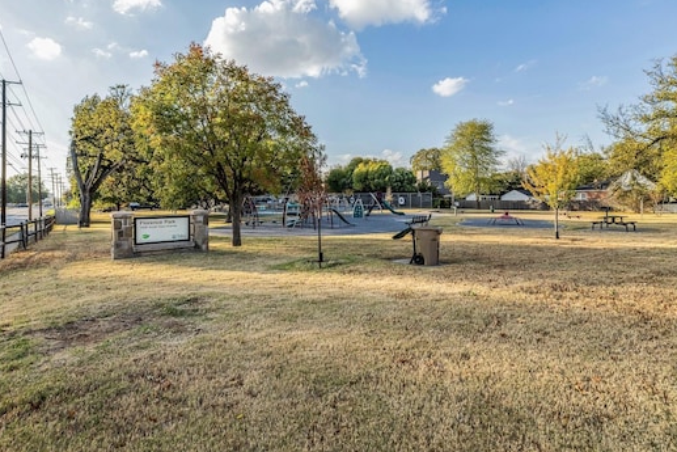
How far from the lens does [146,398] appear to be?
10.5 ft

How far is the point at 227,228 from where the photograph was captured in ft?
78.9

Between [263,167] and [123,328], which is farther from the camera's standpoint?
[263,167]

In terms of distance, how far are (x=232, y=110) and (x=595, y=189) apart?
57.1 m

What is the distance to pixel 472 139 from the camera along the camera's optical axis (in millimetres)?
45680

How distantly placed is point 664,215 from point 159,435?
41952 millimetres

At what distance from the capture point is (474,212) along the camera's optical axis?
40351mm

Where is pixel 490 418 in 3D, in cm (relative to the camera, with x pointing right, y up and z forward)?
(109, -137, 280)

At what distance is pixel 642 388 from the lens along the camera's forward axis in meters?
3.19

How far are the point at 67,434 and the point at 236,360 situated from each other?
4.63 ft

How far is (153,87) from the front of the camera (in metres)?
12.7

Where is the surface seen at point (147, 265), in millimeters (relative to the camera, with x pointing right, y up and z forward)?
(-4920, -994, 10190)

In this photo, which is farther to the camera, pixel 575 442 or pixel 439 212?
pixel 439 212

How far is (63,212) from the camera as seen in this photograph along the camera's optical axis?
1285 inches

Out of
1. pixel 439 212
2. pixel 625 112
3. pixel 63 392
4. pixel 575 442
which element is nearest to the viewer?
pixel 575 442

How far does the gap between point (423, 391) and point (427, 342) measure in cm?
107

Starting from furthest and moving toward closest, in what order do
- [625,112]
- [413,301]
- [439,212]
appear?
1. [439,212]
2. [625,112]
3. [413,301]

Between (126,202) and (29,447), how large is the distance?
120ft

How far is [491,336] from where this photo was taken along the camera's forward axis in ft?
14.5

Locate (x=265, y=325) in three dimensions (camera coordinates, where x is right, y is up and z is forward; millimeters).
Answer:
(-912, -1235, 4930)

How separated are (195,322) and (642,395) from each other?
15.6ft

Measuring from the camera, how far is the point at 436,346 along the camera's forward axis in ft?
13.5

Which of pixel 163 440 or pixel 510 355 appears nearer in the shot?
pixel 163 440
